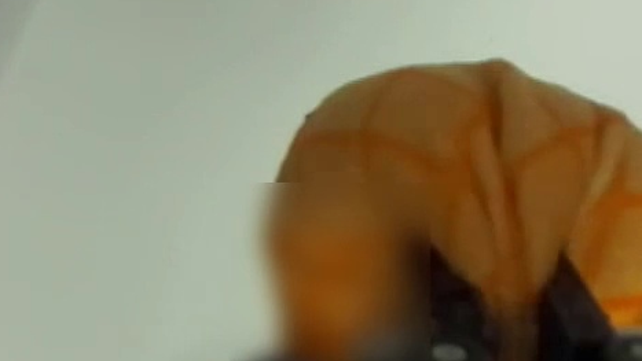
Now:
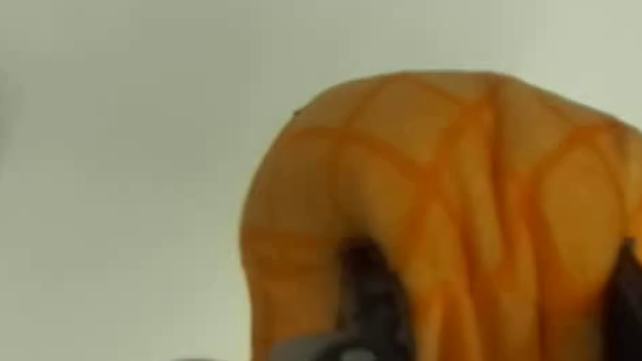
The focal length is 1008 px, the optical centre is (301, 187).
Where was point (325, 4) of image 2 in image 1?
out of view
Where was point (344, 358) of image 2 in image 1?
on the gripper
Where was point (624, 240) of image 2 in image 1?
moved
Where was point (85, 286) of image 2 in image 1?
out of view
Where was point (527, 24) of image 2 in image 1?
out of view
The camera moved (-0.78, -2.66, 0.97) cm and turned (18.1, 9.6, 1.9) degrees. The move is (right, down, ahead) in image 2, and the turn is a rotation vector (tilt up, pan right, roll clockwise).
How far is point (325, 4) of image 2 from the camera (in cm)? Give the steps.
Match in image 1: out of view, so can't triangulate
Estimated depth ~ 34.2 cm
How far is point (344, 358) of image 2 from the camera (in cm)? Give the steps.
Match in image 1: it moves with the camera, so can't triangulate
Estimated depth ~ 12.6 cm
